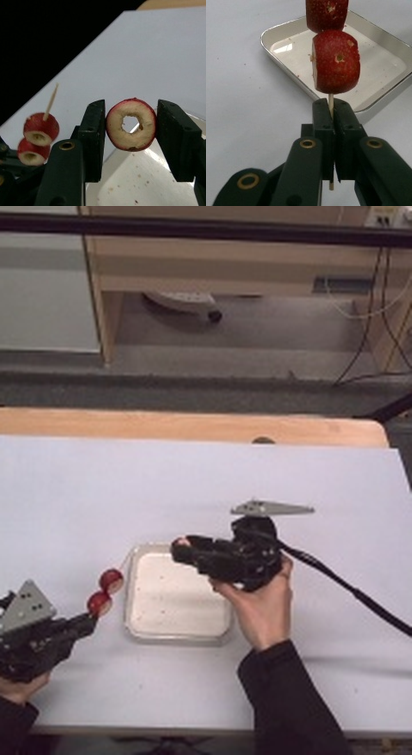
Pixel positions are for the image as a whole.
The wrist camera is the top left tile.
Operator: Which one's further back, point (118, 156) or point (181, 26)?
Robot: point (181, 26)
Operator: Camera-to-point (34, 158) range? Roughly is fine. Say it as you would aloud.
Robot: eighteen centimetres
Operator: Estimate, in the real 3D scene, the distance from point (181, 26) to point (165, 40). Roughly is fine. Say it as you would aloud.
Robot: four centimetres
